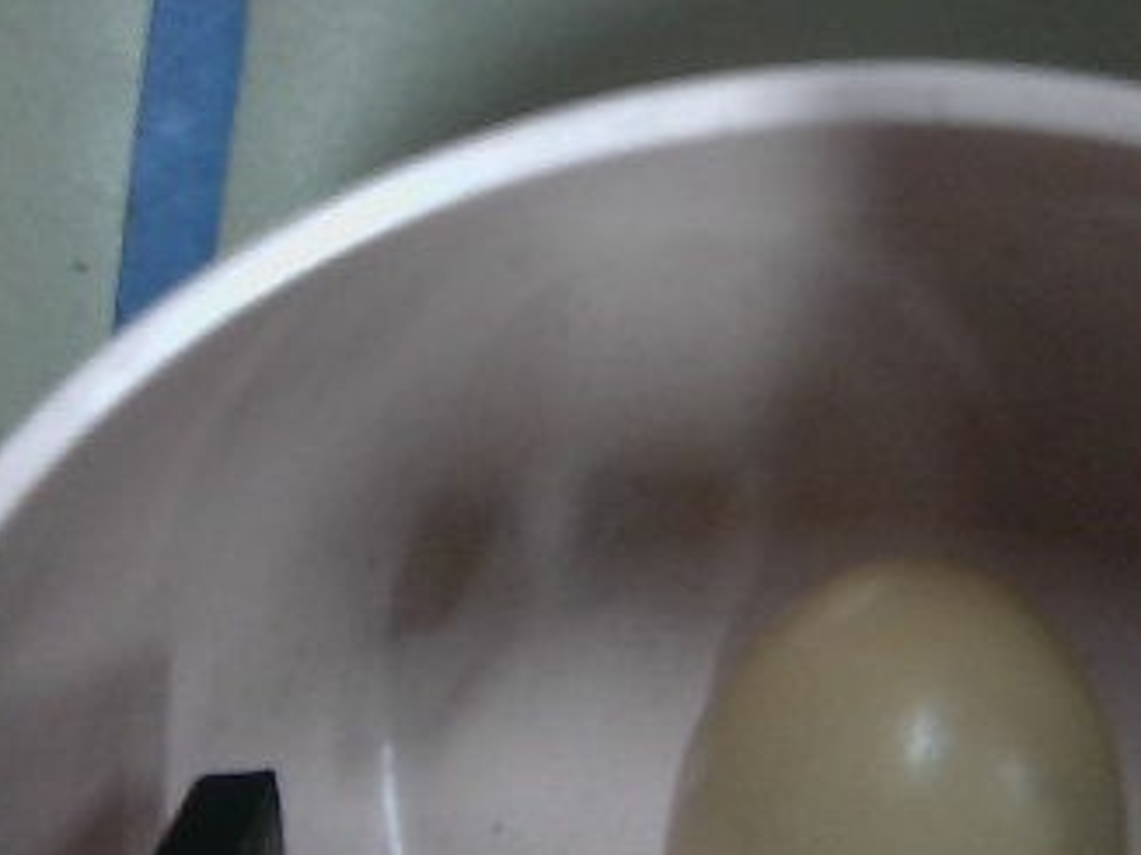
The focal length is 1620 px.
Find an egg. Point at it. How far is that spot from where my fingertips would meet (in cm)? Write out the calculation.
Where the fingertips would meet: pixel (759, 810), depth ≈ 16.0 cm
Egg: pixel (898, 832), depth ≈ 14.1 cm
Ahead = object depth − fingertip depth = 14.1 − 16.0 = -1.9 cm
Right of the fingertips ≈ 1.1 cm
Down from the fingertips ≈ -0.5 cm
Distance = √(ahead² + right² + down²) = √((-1.9)² + 1.1² + (-0.5)²) = 2.3 cm
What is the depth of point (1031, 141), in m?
0.098
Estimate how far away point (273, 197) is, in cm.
16.8
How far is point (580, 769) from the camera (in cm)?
17.2
